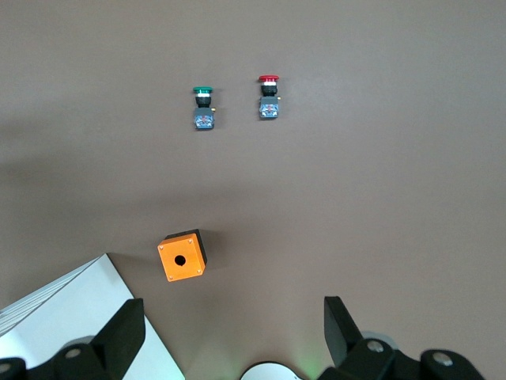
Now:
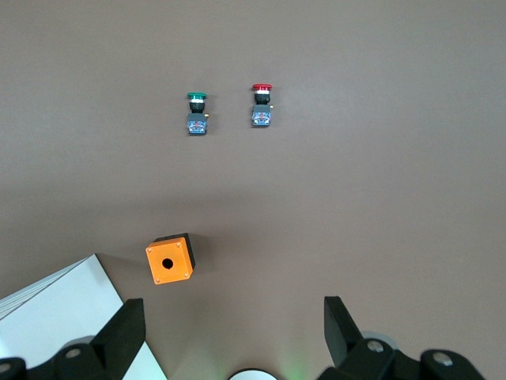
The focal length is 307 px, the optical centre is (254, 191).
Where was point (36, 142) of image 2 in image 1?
[43, 143]
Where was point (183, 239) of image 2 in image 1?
[194, 235]
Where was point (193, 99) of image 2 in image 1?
[199, 93]
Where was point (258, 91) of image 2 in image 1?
[264, 83]
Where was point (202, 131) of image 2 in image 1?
[210, 125]
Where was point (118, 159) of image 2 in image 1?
[126, 157]
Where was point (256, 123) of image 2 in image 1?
[264, 115]
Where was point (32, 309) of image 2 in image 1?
[49, 310]
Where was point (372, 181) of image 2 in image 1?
[383, 170]
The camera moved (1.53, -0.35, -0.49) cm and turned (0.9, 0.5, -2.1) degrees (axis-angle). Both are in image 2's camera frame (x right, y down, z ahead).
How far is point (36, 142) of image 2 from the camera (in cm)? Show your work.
Same point in image 1: (43, 143)
Lens distortion: small
Corrected for the turn = (43, 143) rotated by (-0.9, -0.5, 2.1) degrees = (41, 140)
Parallax in x = 41 - 36 = 5 px, too small to triangulate
Estimated depth ~ 62.5 cm
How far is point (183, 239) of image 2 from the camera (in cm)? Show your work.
Same point in image 1: (194, 235)
Lens distortion: small
Corrected for the turn = (194, 235) rotated by (-0.9, -0.5, 2.1) degrees = (189, 238)
Parallax in x = 189 - 183 = 6 px, too small to triangulate
Estimated depth ~ 61.6 cm
